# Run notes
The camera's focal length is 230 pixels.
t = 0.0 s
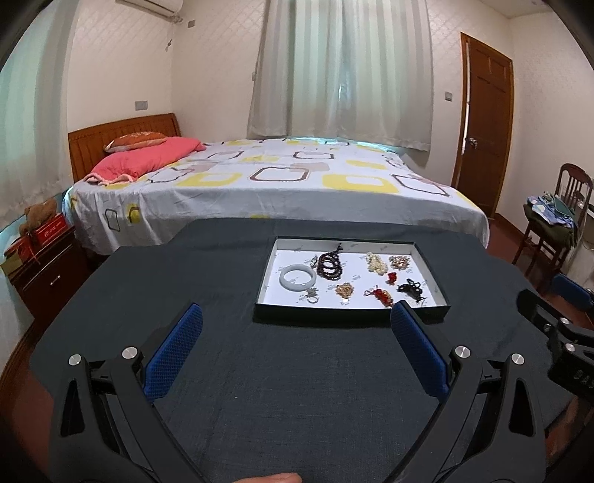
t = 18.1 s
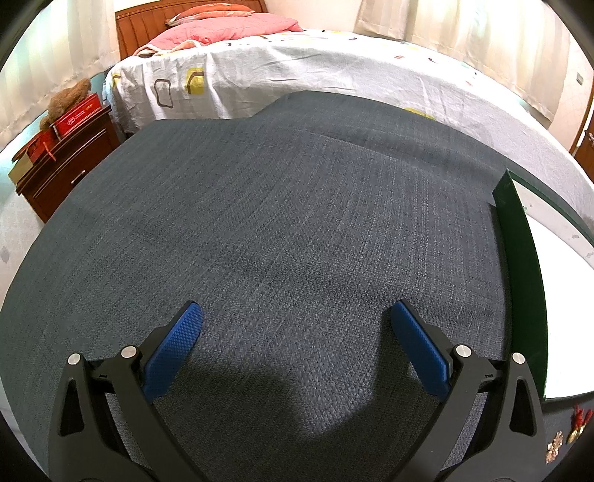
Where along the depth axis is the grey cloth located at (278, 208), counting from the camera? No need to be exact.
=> 153 mm
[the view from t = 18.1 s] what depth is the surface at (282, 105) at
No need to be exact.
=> 318 mm
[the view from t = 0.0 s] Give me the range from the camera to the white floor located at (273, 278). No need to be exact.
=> 432 mm
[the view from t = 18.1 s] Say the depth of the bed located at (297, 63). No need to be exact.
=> 367 mm
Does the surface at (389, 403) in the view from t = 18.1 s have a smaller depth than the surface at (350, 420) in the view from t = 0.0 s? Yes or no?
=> yes
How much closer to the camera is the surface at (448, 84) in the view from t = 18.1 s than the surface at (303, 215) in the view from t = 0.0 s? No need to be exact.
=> 429 mm
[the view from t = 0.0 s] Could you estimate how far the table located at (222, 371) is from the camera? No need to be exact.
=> 260 mm
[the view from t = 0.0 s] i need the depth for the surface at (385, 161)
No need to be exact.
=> 1251 mm
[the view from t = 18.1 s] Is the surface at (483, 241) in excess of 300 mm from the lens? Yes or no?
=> no
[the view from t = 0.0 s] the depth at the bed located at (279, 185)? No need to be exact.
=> 731 mm
